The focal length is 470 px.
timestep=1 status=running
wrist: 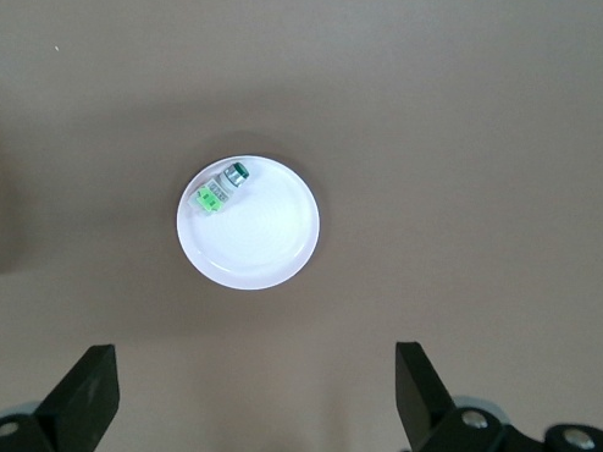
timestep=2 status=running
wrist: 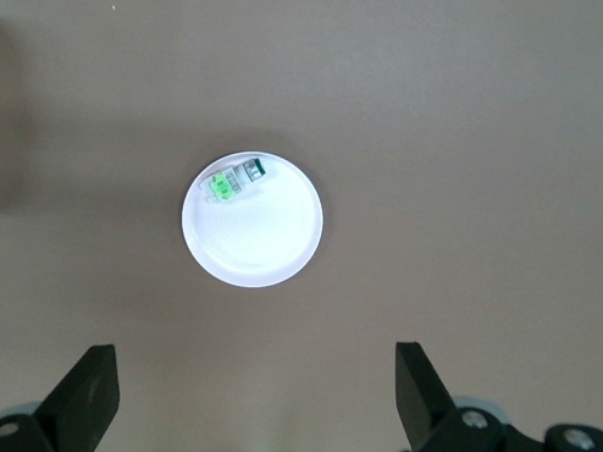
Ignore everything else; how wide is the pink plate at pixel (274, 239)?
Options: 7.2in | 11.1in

7.2in

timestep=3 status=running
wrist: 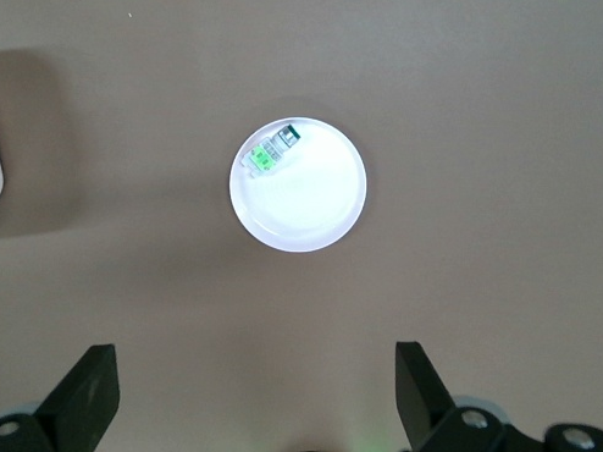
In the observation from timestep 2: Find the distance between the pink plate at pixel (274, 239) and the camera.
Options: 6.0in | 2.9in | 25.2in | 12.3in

25.2in

